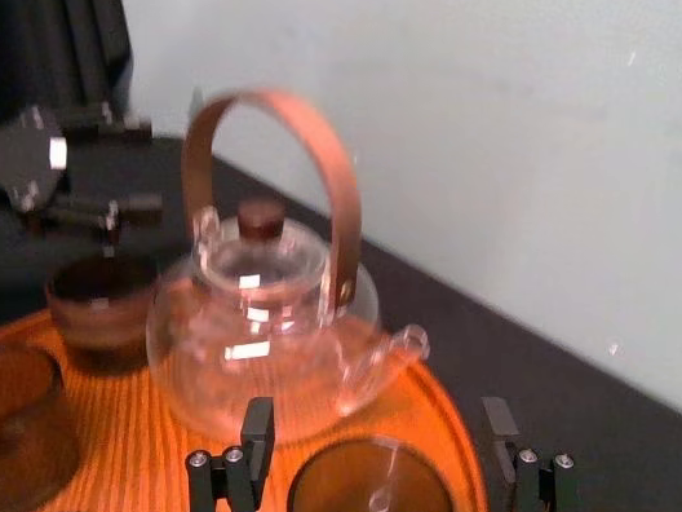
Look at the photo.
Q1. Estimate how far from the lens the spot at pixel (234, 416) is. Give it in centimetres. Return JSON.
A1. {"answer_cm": 28.1}

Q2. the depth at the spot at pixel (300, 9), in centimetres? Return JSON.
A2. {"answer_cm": 54.1}

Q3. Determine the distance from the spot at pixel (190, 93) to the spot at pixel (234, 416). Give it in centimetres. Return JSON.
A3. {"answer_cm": 61.5}

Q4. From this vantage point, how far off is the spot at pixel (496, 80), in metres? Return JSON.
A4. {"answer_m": 0.395}

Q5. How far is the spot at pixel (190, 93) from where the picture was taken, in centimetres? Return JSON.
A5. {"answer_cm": 77.1}

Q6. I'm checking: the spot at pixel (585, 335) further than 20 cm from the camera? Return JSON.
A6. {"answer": true}

